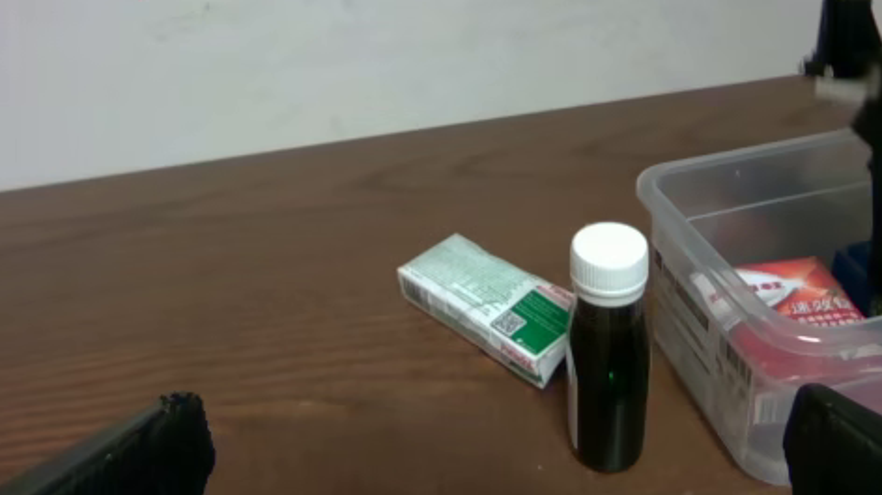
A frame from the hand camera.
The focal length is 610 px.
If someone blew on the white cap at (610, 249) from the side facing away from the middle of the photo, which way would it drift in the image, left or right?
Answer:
left
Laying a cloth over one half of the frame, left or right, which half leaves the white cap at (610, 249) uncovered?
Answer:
left
